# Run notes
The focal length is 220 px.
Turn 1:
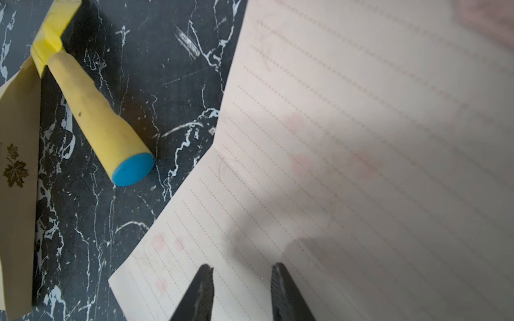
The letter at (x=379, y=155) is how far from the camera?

~8.5 centimetres

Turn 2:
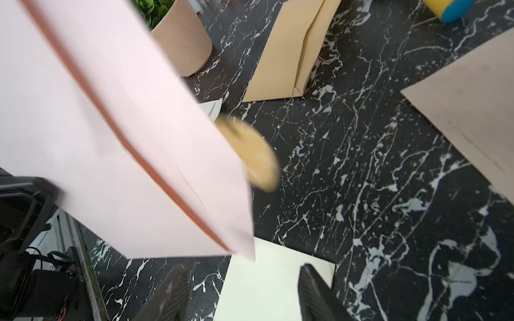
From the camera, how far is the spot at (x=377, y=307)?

~16.5 centimetres

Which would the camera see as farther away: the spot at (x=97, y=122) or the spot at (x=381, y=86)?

The spot at (x=381, y=86)

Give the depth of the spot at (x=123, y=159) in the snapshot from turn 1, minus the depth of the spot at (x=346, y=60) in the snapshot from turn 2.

-16.4 centimetres

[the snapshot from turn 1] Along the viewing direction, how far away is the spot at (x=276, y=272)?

~8.6 centimetres

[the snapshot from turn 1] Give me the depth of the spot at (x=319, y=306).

~8.8 centimetres

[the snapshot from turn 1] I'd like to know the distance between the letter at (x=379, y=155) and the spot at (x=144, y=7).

~16.7 centimetres

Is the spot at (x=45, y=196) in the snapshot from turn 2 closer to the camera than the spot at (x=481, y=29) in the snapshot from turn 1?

No

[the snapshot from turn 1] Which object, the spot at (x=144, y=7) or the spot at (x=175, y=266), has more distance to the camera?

The spot at (x=144, y=7)

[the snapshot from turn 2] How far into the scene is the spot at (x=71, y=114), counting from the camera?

~8.1 centimetres

